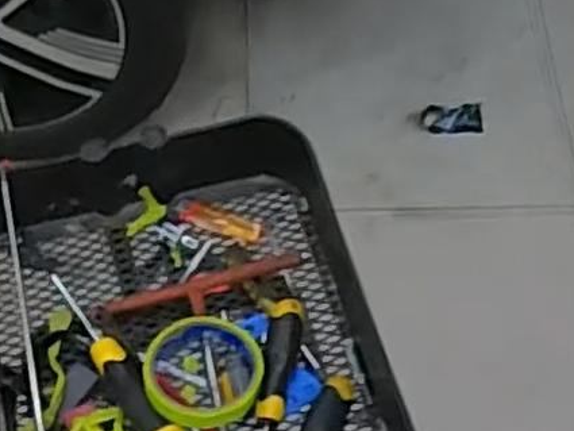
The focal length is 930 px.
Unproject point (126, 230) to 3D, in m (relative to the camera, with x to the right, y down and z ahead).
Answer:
(-0.143, 0.013, 0.824)

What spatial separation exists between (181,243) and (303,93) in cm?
97.0

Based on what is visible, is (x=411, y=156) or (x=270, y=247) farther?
(x=411, y=156)

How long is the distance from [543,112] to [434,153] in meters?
0.25

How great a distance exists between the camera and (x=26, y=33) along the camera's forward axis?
4.776 ft

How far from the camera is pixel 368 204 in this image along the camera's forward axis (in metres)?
1.68

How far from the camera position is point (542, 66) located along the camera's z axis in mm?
1870

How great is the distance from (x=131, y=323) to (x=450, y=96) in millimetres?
1154

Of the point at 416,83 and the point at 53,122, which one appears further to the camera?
the point at 416,83

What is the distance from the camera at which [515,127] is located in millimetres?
1791

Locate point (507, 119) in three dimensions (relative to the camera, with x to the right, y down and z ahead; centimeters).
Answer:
(42.0, -18.2, 179.2)

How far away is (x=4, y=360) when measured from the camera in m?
0.75

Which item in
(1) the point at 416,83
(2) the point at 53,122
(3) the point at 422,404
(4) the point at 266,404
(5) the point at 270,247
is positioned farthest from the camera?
(1) the point at 416,83

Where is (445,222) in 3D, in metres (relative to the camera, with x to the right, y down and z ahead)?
(0.243, 0.011, 1.434)

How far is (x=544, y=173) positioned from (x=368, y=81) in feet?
1.21

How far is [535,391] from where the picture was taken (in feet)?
4.51

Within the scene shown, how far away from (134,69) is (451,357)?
678 mm

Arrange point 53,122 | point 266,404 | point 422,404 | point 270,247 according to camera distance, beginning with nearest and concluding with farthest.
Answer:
1. point 266,404
2. point 270,247
3. point 422,404
4. point 53,122

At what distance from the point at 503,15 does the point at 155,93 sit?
2.553ft

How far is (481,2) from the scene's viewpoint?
1919mm

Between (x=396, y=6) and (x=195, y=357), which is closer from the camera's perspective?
(x=195, y=357)

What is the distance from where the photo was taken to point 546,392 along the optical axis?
1.38 m

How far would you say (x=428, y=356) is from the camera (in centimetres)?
138.0
